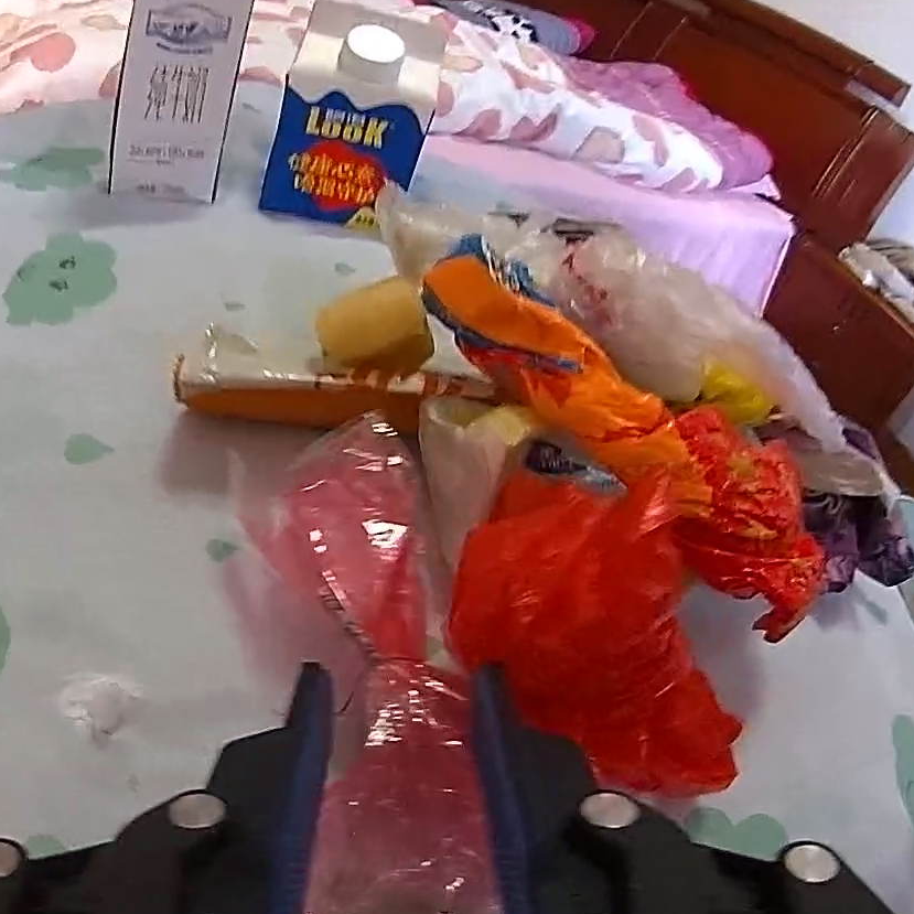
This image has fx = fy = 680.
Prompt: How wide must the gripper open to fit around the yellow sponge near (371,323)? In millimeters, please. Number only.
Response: 30

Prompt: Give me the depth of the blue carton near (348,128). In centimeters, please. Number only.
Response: 28.6

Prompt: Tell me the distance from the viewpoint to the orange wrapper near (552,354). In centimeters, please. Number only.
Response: 15.9

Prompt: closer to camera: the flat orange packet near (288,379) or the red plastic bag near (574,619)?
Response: red plastic bag

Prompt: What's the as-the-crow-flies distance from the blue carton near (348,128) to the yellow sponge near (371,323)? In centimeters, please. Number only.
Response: 17.4

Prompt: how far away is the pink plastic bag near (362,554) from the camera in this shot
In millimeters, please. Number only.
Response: 149

